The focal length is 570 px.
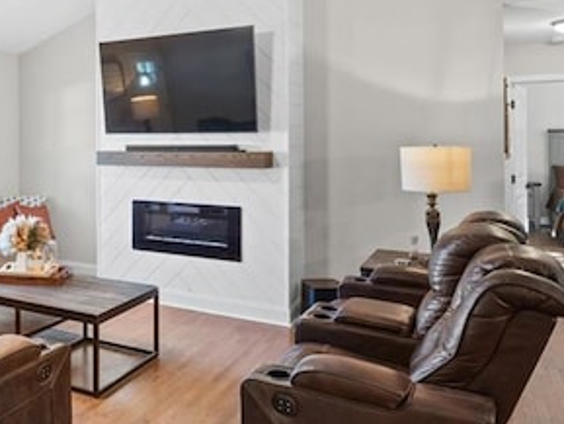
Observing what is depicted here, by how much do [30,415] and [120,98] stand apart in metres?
3.24

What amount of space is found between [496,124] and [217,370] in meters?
2.74

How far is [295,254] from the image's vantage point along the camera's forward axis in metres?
4.72

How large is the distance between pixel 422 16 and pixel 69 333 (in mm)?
3610

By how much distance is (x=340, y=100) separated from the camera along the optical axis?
4868mm

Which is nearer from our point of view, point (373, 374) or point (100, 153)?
point (373, 374)

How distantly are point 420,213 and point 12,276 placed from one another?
3.12 meters

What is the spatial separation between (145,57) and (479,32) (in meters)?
2.59

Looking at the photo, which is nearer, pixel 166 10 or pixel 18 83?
pixel 166 10

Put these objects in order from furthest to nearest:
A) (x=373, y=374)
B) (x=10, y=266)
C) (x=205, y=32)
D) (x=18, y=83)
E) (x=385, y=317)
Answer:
(x=18, y=83), (x=205, y=32), (x=10, y=266), (x=385, y=317), (x=373, y=374)

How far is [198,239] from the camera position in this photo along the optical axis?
4859mm

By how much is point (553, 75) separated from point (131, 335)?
4512mm

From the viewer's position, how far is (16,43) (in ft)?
18.0

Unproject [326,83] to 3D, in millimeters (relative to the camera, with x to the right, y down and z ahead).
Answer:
(347, -1090, 4870)

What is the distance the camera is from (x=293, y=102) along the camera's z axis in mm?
4586

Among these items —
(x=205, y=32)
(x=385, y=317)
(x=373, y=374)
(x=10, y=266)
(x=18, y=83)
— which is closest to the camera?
(x=373, y=374)

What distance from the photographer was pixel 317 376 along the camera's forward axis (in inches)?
79.2

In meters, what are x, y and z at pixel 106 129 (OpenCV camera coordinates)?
(-1.60, -0.74, 4.97)

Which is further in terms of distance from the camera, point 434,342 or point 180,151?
point 180,151

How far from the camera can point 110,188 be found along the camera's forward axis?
16.6ft

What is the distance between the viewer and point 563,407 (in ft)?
11.7

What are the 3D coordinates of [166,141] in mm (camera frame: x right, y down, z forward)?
(-1016, -616, 4877)

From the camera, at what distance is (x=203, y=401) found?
323 cm
